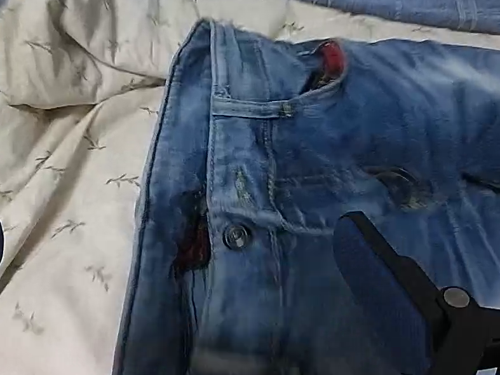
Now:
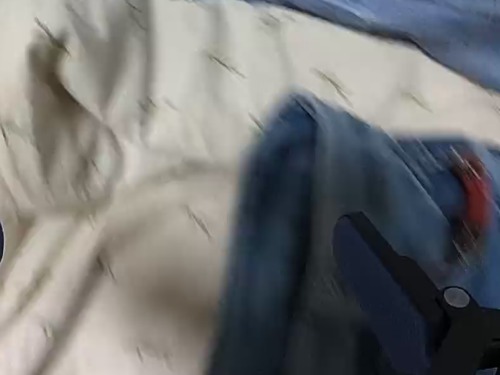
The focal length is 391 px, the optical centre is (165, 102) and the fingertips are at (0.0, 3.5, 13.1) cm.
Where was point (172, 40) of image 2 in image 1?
[127, 10]
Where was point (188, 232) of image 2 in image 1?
[145, 118]
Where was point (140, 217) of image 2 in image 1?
[115, 109]
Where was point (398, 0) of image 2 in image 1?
out of view
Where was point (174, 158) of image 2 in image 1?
[133, 73]
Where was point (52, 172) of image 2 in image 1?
[60, 74]
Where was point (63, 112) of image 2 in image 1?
[65, 45]
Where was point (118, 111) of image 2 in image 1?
[97, 44]
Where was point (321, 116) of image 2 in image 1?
[213, 28]
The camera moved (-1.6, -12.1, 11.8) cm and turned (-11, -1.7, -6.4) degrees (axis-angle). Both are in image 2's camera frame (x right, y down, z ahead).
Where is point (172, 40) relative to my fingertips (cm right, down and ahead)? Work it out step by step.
Match in image 1: (127, 10)
Lens distortion: small
Without the rotation = (127, 10) rotated by (11, 1.7, 6.4) degrees = (152, -77)
Parallax in y = -77 - 40 = -117 px
Pixels from centre = -77 - 102 = -179 px
Depth = (focal length × move down - pixels from centre × move ahead) / parallax = (391 × (-12.1) - (-179) × 11.8) / (-117) = (-4731.1 - (-2112.2)) / (-117) = -2618.9 / (-117) = 22.4 cm
Right of the camera = (x - centre x) × depth / focal length = (172 - 165) × 22.4 / 391 = 0.4 cm
Down from the camera = (y - centre y) × depth / focal length = (40 - 102) × 22.4 / 391 = -3.6 cm
Offset = (right, down, depth) - fingertips = (0.4, -3.6, 22.4) - (0.0, 3.5, 13.1) = (0.4, -7.1, 9.3) cm
Between the fingers? no
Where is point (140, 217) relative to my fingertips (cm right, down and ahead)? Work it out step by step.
Match in image 1: (115, 109)
Lens distortion: small
Without the rotation = (115, 109) rotated by (11, 1.7, 6.4) degrees = (130, 28)
Parallax in y = 28 - 217 = -189 px
Pixels from centre = 28 - 102 = -74 px
Depth = (focal length × move down - pixels from centre × move ahead) / parallax = (391 × (-12.1) - (-74) × 11.8) / (-189) = (-4731.1 - (-873.2)) / (-189) = -3857.9 / (-189) = 20.4 cm
Right of the camera ≈ -1.3 cm
Down from the camera ≈ 6.2 cm
Offset = (right, down, depth) - fingertips = (-1.3, 6.2, 20.4) - (0.0, 3.5, 13.1) = (-1.3, 2.7, 7.3) cm
Between the fingers? no
